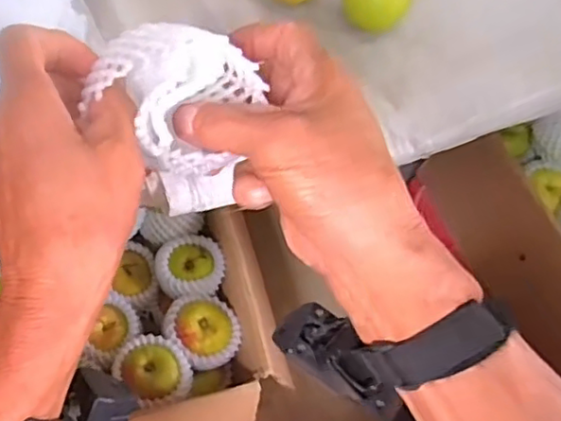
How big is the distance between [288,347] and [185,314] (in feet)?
1.03

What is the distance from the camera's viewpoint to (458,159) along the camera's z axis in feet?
2.94

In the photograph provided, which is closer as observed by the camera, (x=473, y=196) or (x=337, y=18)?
(x=337, y=18)

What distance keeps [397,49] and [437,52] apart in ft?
0.11

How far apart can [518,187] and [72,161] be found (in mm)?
675

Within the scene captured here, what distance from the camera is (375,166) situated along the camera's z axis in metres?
0.30

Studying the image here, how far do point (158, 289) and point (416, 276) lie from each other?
0.45m

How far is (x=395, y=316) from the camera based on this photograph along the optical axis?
0.30 metres

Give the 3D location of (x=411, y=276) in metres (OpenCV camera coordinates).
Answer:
(0.054, 0.031, 0.292)

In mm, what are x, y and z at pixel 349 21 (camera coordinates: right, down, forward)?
(54, -171, 614)

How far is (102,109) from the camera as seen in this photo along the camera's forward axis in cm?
28.9

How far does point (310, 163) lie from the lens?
29.0cm

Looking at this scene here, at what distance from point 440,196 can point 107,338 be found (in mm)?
517

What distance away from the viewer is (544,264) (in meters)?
0.82

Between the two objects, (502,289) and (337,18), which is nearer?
(337,18)

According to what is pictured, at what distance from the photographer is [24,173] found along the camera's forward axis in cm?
25.1

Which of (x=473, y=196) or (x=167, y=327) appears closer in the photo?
(x=167, y=327)

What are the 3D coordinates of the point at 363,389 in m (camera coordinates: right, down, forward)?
(0.041, 0.097, 0.338)

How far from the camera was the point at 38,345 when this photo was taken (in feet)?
0.80

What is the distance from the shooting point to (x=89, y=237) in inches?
10.14

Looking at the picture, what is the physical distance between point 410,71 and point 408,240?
1.086 feet
